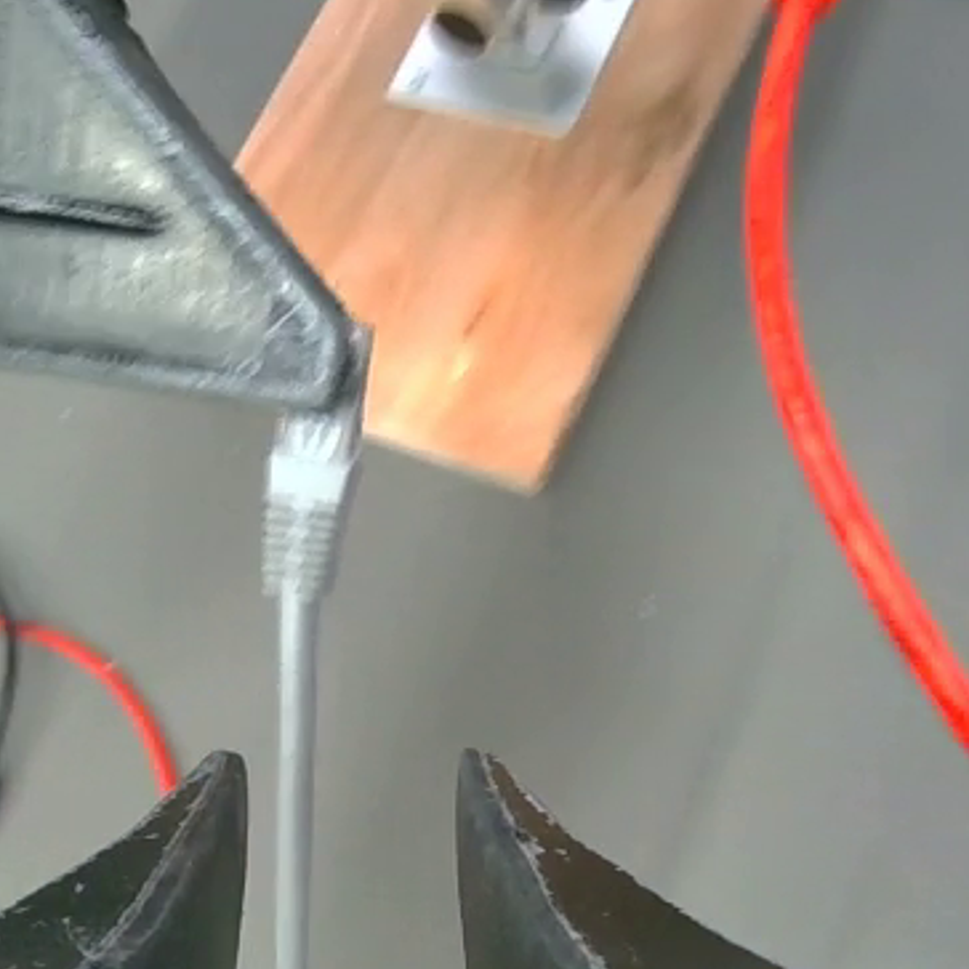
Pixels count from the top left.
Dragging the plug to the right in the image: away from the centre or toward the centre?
Toward the centre.
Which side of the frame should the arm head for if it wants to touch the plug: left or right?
Left.
